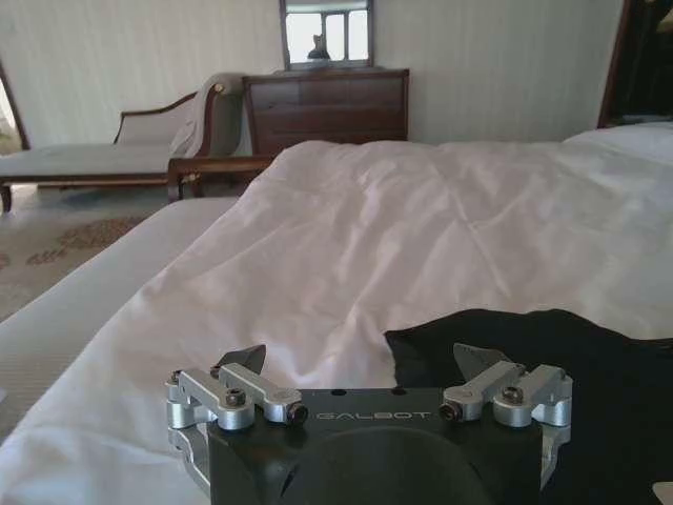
does the point at (34, 44) sit closer to the lens than the duvet at pixel (421, 221) does
(1) No
(2) Yes
1
At what distance from the camera does the point at (331, 106) appear?
(1) 279.1 inches
(2) 114.4 inches
(3) 73.3 inches
(4) 178.7 inches
2
I'd like the distance from the camera to the point at (654, 208).
(1) 57.1 inches
(2) 30.0 inches
2
How far does the point at (405, 369) lie from the point of view of this shot?
(1) 2.0 inches
(2) 7.6 inches
(3) 14.8 inches
(4) 3.9 inches
3
Depth comparison between the point at (373, 372) and the point at (297, 100): which is farther?
(1) the point at (373, 372)
(2) the point at (297, 100)
2
